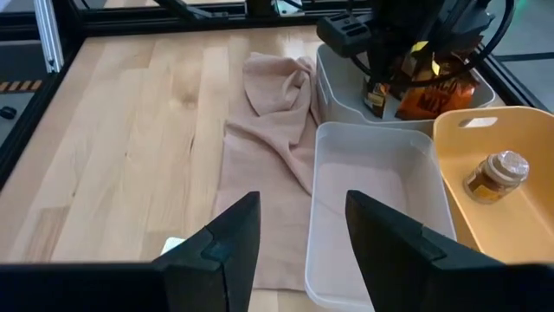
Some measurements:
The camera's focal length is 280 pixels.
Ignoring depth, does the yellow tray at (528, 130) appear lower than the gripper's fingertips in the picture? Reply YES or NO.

NO.

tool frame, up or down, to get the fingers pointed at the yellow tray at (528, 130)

In the gripper's own frame, pointing straight at the yellow tray at (528, 130) requires the gripper to move down.

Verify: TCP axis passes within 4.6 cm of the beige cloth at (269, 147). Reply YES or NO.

NO

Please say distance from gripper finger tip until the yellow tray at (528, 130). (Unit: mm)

The gap between the jaw tips and the yellow tray at (528, 130) is about 363 mm.

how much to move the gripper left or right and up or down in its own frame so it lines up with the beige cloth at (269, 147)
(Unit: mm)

Aligning the claw with the beige cloth at (269, 147) in the gripper's own frame takes 22 mm to the left and 65 mm down.

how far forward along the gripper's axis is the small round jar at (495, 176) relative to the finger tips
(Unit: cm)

To be level with the small round jar at (495, 176), the gripper must still advance 17.8 cm.

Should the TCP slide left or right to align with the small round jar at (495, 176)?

The small round jar at (495, 176) is positioned to the gripper's right.

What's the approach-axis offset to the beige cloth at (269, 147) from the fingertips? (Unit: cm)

The gripper's remaining advance to be level with the beige cloth at (269, 147) is 25.8 cm.

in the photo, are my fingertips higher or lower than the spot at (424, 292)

In the photo, the fingertips appear higher than the spot at (424, 292).

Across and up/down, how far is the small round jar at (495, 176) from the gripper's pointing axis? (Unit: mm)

The alignment correction needed for the small round jar at (495, 176) in the gripper's own frame is 225 mm to the right and 70 mm down.

